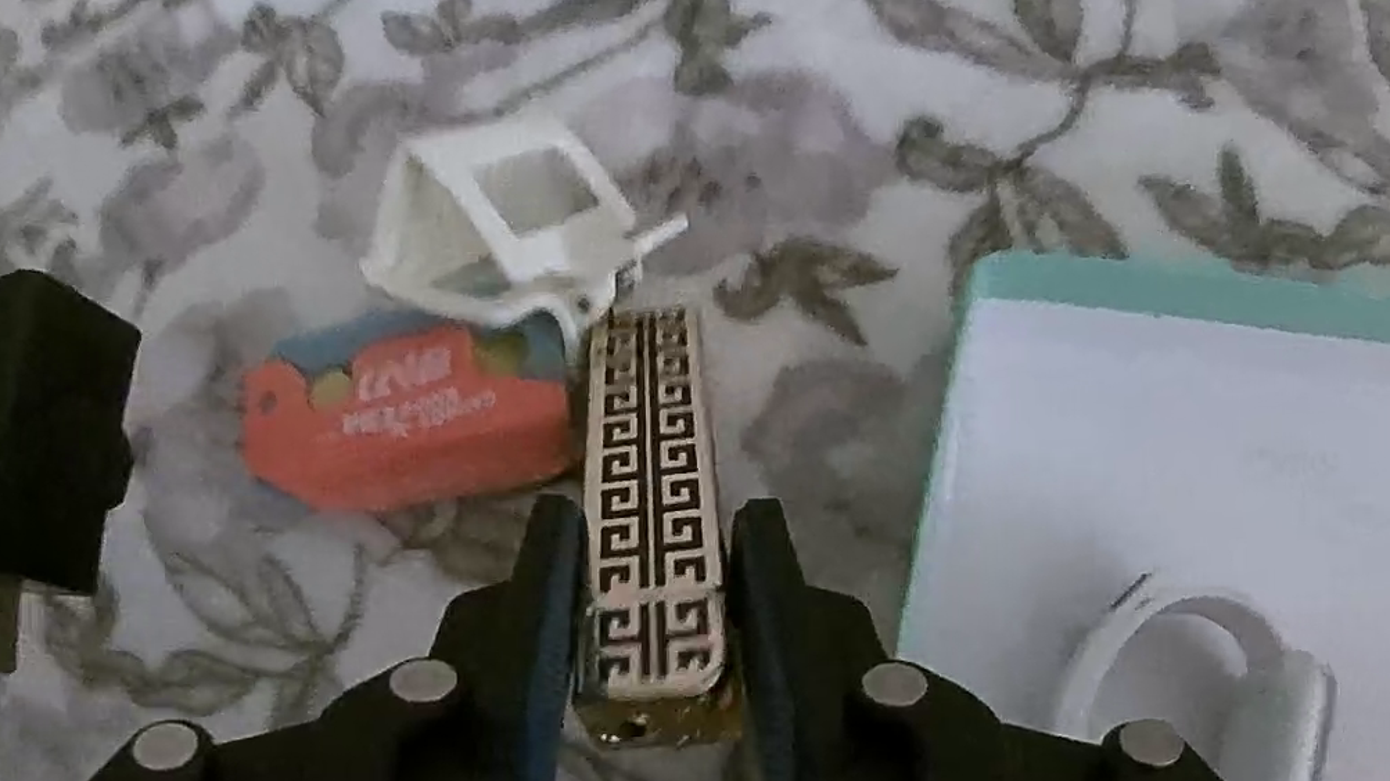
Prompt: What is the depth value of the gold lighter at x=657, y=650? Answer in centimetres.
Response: Its depth is about 10.1 cm.

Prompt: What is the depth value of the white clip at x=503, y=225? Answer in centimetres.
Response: Its depth is about 14.8 cm.

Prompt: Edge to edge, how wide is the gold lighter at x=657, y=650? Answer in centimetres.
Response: Around 1.8 cm, I'd say.

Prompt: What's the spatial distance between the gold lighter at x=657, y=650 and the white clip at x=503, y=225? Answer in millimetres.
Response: 78 mm

